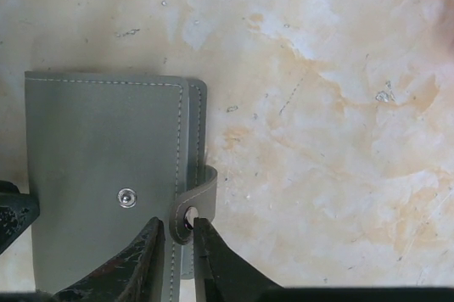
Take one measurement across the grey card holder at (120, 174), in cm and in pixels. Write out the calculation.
Physical span ≈ 8.3 cm
Edge pixels: (30, 191), (215, 191)
Apparent span = 215 - 30 = 185 px
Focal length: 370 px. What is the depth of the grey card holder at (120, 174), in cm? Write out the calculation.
Distance = focal length * physical span / apparent span = 370 * 8.3 / 185 = 16.6 cm
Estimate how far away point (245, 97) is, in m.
0.19
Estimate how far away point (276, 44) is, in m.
0.18
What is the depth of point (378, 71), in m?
0.20
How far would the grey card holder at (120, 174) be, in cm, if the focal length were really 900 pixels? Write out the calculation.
Distance = focal length * physical span / apparent span = 900 * 8.3 / 185 = 40.4 cm
